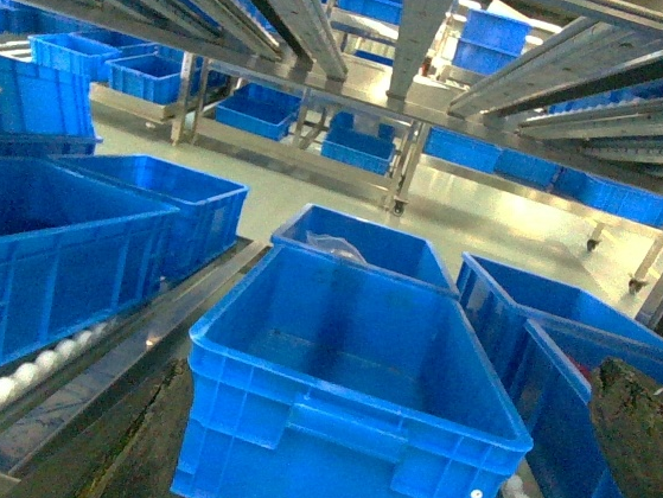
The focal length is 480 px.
Input: What's the depth to the empty blue crate at 354,394?
Output: approximately 0.399 m
Input: Estimate the real-world distance between the spot at 128,446 and the spot at 339,398.
Output: approximately 0.335 m
Input: Who's farther from the camera here, the spot at 186,266 or the spot at 523,334?
Output: the spot at 186,266
Input: I'm checking: the spot at 298,441 further than 0.8 m from the camera?
Output: no
Input: If I'm looking through this camera, how far away is the spot at 128,446?
Output: approximately 0.077 m
Input: what is distance between the spot at 139,444 and the empty blue crate at 354,394
Output: approximately 0.337 m
Input: For this image, determine the depth of the spot at 139,444.
Output: approximately 0.079 m
Input: Work out how far the spot at 179,398 is from the camera's viewpoint.
Output: approximately 0.089 m
